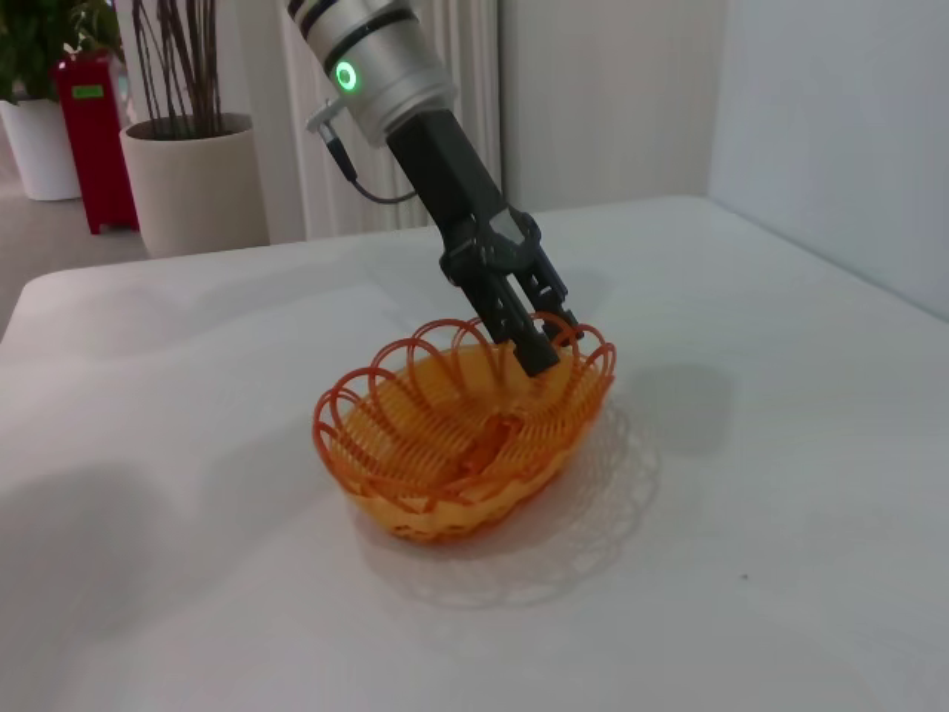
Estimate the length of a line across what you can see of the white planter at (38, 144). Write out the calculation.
Real size ≈ 33.8 cm
Edges: (28, 100), (52, 199)
Size in pixels = √((52 − 28)² + (199 − 100)²) = 102 px
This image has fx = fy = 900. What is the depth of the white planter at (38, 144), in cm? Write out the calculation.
Depth = focal length × real size ÷ size in pixels = 900 × 33.8 ÷ 102 = 298.2 cm
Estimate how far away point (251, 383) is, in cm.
53.5
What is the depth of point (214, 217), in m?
2.216
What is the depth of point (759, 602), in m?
0.353
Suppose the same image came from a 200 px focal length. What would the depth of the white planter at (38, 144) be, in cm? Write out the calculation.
Depth = focal length × real size ÷ size in pixels = 200 × 33.8 ÷ 102 = 66.3 cm
